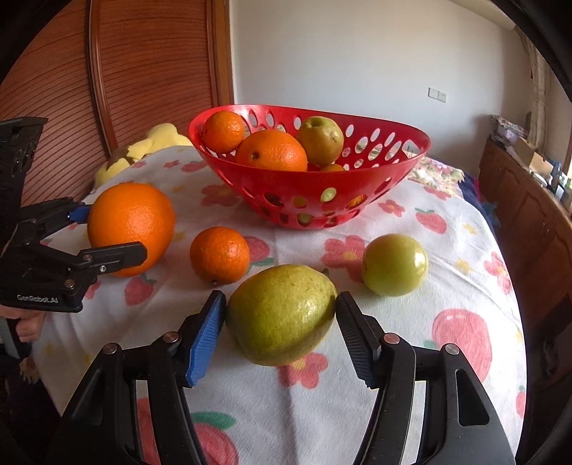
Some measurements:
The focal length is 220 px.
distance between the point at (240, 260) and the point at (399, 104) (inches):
78.4
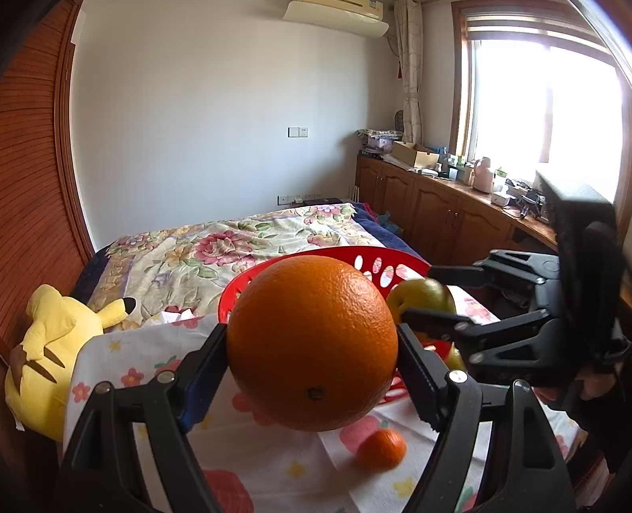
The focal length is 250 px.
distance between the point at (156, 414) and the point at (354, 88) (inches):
91.9
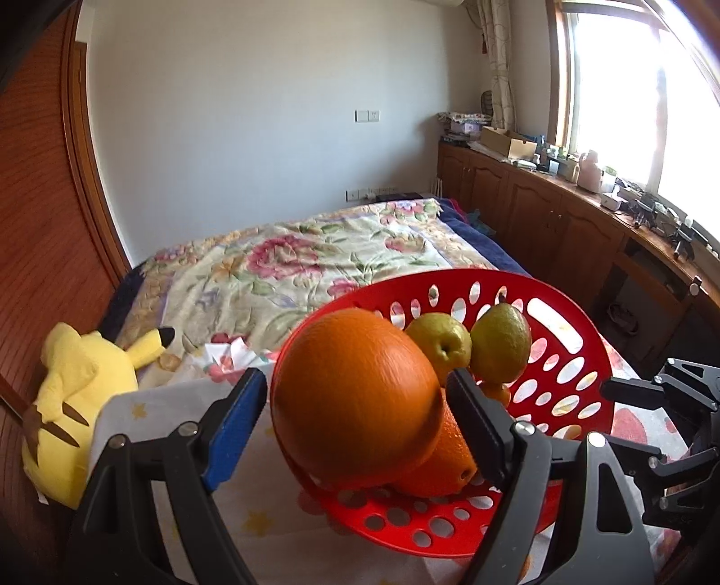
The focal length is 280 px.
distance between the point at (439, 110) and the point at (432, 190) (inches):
26.5
